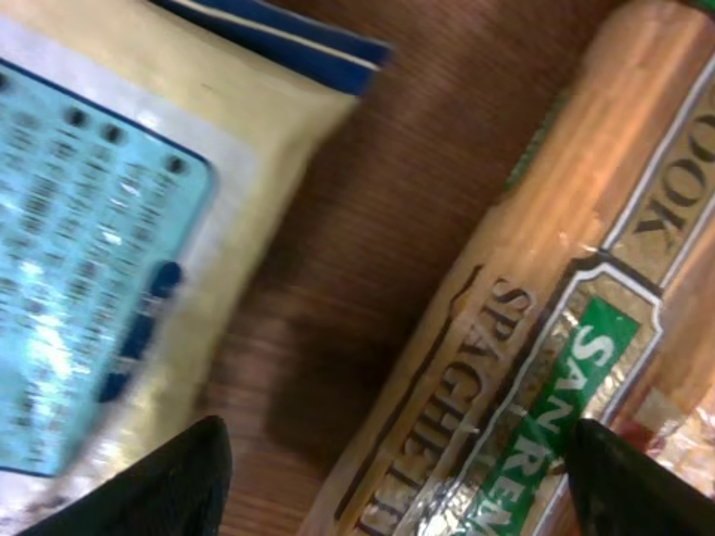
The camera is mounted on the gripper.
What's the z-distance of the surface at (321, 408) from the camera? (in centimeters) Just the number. 11.5
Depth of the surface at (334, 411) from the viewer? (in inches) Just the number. 4.6
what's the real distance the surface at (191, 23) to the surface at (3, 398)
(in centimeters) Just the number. 6.3
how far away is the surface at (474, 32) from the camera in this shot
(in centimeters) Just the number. 11.1
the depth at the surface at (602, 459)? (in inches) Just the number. 3.0
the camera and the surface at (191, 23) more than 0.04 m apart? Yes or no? Yes
